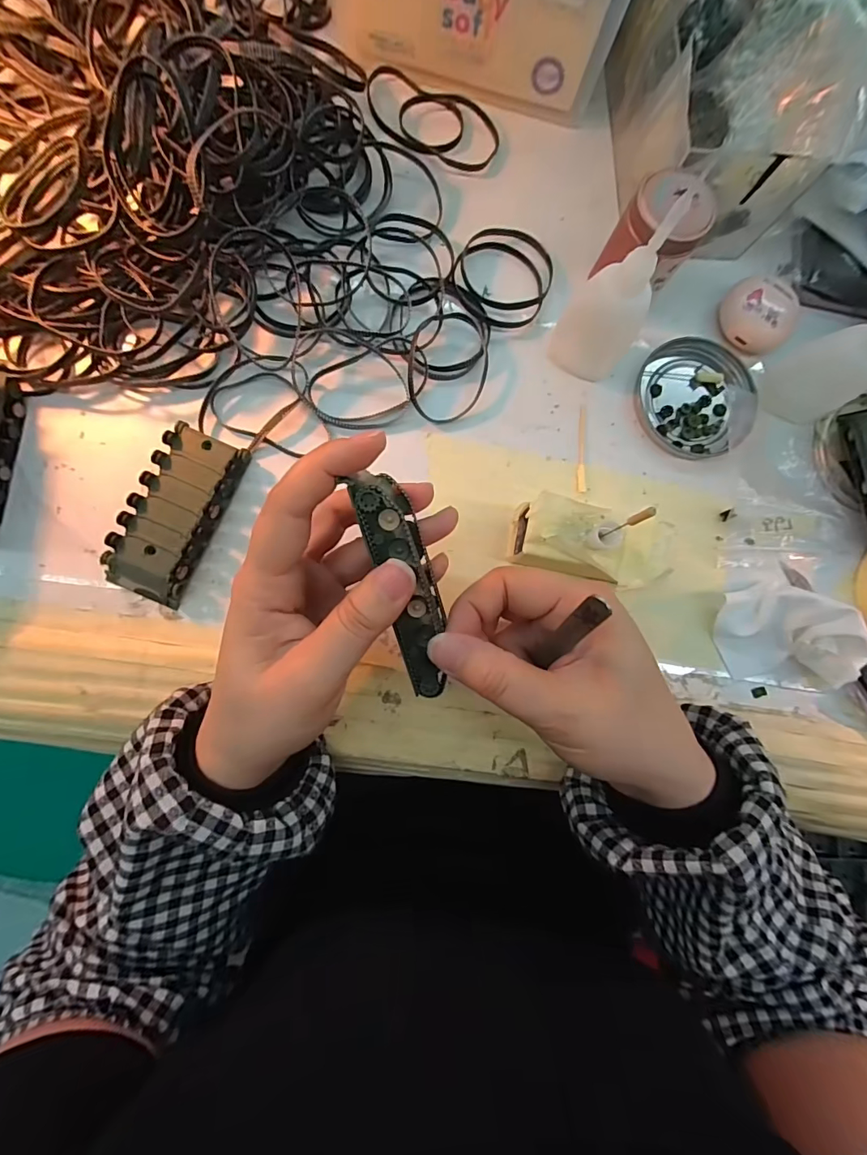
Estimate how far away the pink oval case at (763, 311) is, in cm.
30.4
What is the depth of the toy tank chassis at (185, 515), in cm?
26.0
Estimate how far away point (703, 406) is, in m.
0.297
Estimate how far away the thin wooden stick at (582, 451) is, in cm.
29.3
